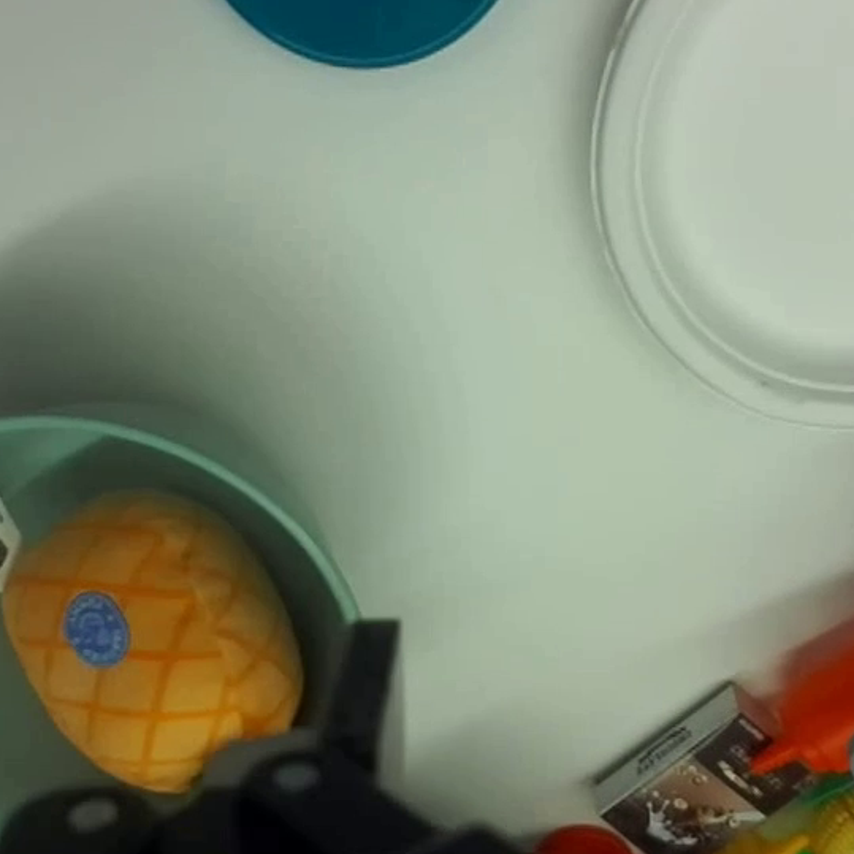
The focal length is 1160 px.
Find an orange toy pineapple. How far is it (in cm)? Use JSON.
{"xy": [146, 623], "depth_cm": 34.9}
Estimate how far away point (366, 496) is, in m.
0.42
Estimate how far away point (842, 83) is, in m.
0.34
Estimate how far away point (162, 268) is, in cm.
38.0
